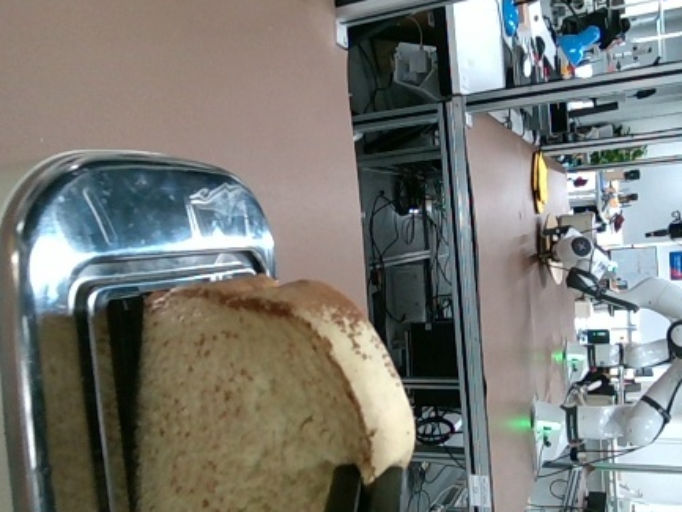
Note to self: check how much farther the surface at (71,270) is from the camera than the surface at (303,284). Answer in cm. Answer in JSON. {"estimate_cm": 3.1}
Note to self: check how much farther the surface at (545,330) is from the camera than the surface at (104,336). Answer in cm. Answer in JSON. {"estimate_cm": 210.7}
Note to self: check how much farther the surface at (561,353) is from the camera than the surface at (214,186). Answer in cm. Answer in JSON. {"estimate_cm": 241.6}
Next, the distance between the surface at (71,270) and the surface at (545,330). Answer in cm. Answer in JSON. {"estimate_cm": 231.8}
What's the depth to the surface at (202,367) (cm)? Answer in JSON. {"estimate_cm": 19.6}
